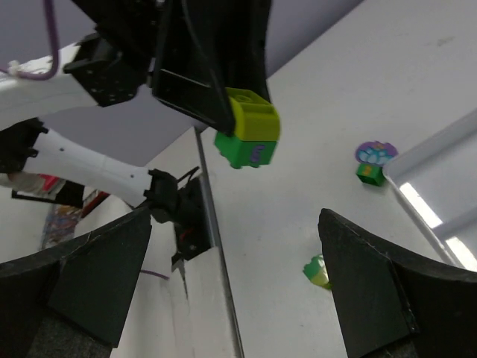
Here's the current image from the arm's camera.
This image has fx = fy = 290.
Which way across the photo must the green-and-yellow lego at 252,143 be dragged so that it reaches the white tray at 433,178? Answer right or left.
right
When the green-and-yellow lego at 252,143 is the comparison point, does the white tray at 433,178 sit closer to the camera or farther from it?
farther
